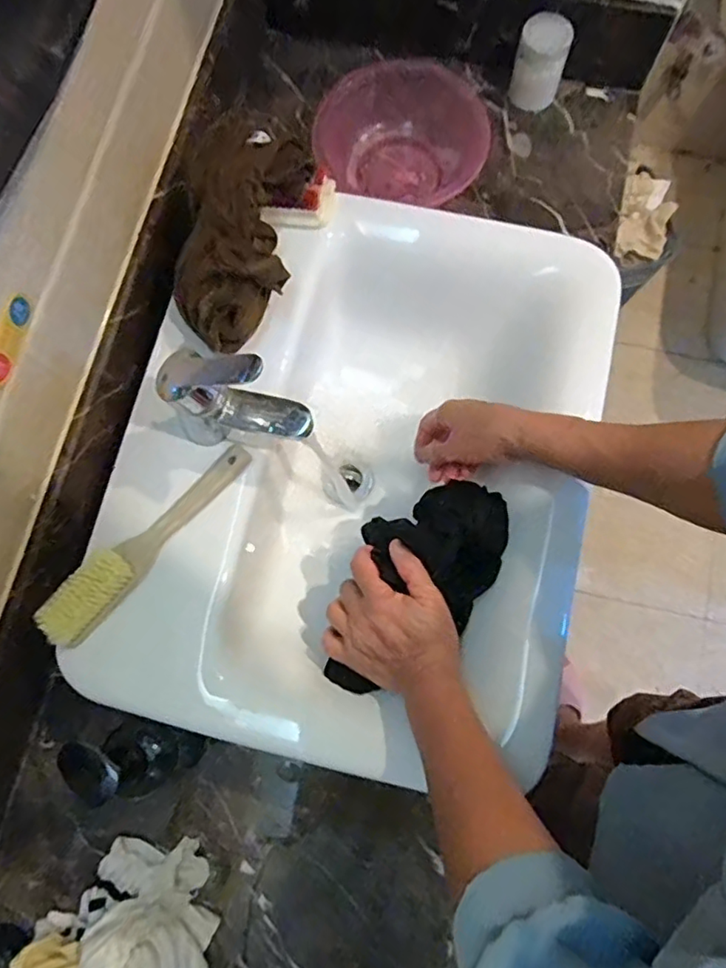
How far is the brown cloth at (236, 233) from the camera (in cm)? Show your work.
Edge pixels: (263, 114), (210, 350)
Real size across the view ≈ 22.2 cm
Size in the image = √((263 - 210)² + (350 - 114)²) = 242 px
Focal length ≈ 590 px
Distance from the camera = focal length × real size / size in the image = 590 × 22.2 / 242 = 54.1 cm
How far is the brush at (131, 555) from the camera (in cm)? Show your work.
Edge pixels: (239, 445), (46, 639)
Real size across the view ≈ 24.4 cm
Size in the image = √((239 - 46)² + (639 - 445)²) = 274 px
Distance from the camera = focal length × real size / size in the image = 590 × 24.4 / 274 = 52.5 cm
